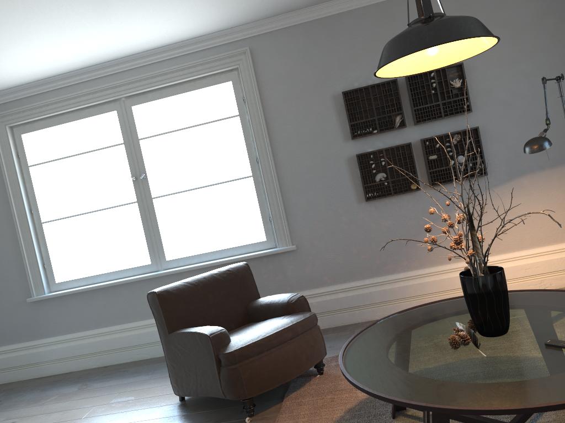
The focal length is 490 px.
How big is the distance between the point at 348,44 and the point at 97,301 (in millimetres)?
3299

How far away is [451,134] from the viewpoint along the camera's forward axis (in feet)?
13.4

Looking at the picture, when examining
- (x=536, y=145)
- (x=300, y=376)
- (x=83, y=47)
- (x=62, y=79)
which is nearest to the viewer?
(x=536, y=145)

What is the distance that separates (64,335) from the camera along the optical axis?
4713 mm

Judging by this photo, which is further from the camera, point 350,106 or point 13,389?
point 13,389

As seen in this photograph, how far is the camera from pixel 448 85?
402 centimetres

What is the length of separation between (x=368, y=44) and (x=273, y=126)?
41.9 inches

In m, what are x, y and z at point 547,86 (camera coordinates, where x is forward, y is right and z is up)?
(3.98, 2.16, 0.99)

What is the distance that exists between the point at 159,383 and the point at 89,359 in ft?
3.96

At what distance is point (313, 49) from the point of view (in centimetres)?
422

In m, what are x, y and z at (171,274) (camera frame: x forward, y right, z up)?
(4.46, -1.01, -0.60)

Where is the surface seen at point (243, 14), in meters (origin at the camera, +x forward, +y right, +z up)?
(3.96, -0.32, 1.58)

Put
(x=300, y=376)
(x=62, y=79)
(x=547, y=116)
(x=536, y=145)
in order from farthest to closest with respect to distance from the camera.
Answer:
1. (x=62, y=79)
2. (x=300, y=376)
3. (x=547, y=116)
4. (x=536, y=145)

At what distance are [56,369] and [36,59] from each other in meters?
2.87

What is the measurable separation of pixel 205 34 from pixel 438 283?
2.93 metres

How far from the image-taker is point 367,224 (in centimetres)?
425

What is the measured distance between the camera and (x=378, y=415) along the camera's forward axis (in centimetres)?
256

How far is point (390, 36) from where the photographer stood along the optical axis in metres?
4.12

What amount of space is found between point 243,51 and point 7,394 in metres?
3.72

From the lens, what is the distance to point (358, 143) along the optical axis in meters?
4.22

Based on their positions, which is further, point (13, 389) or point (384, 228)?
point (13, 389)

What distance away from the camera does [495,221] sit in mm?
4105
